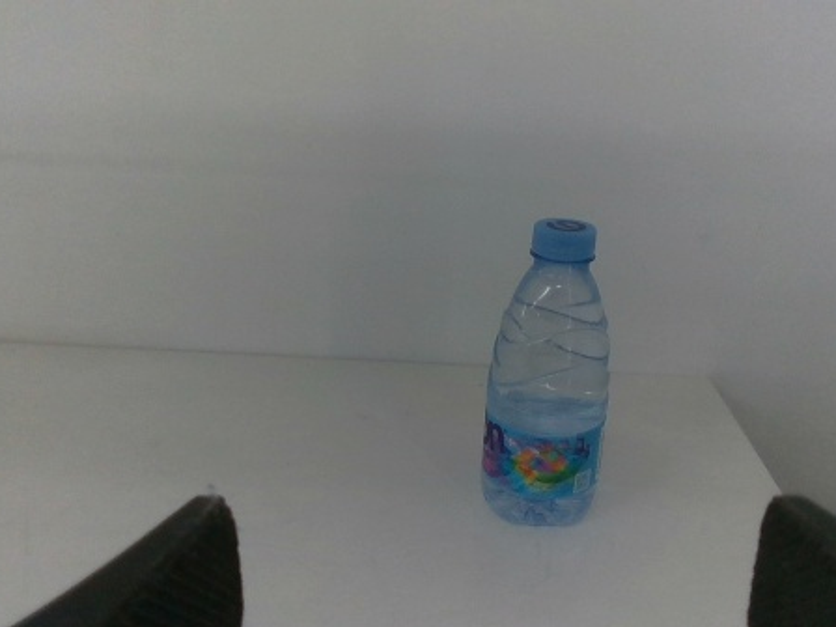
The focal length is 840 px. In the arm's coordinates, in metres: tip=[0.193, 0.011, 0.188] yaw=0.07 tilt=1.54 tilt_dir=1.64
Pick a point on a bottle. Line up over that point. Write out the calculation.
Bottle: pixel (547, 383)
Where the gripper would land: below the picture
Gap right in the picture ≈ 0.051 m
Gap up in the picture ≈ 0.297 m
Picture right, in the arm's axes = (cos(yaw), sin(yaw)) = (cos(0.07), sin(0.07)) = (0.998, 0.070)
Picture up, in the arm's axes = (-sin(yaw), cos(yaw)) = (-0.070, 0.998)
Move = gap right × picture right + gap up × picture up = 0.051 × (0.998, 0.070) + 0.297 × (-0.070, 0.998) = (0.030, 0.300) m
New position = tip + move = (0.193, 0.011) + (0.030, 0.300) = (0.223, 0.311) m
Distance to move = √(0.030² + 0.300²) = 0.301 m
Lined up before the move (within 0.02 m)? 0.301 ≥ 0.02, so no
